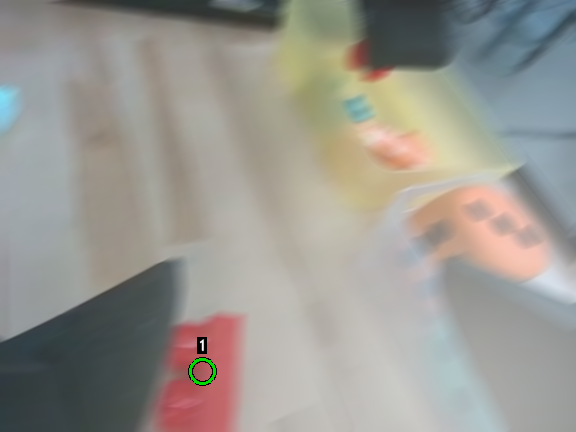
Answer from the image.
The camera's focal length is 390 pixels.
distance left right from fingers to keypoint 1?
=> 2.1 inches left.
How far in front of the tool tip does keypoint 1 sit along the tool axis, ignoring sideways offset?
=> 2.8 inches.
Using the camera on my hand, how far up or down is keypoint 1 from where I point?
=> 3.8 inches down.
